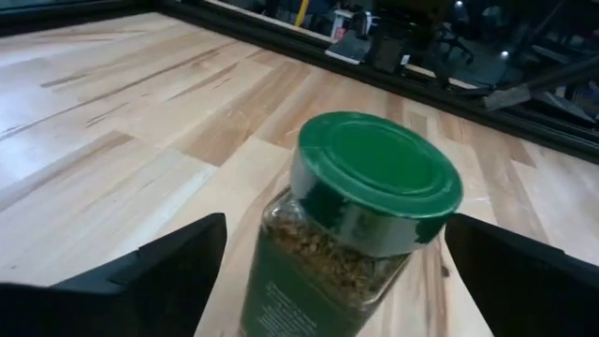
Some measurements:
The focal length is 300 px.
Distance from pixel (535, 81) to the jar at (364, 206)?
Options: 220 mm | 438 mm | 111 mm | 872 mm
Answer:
438 mm
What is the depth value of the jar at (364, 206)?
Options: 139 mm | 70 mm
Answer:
70 mm
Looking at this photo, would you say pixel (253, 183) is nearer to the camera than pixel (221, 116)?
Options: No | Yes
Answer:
Yes
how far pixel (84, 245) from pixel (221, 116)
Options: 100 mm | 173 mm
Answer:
173 mm
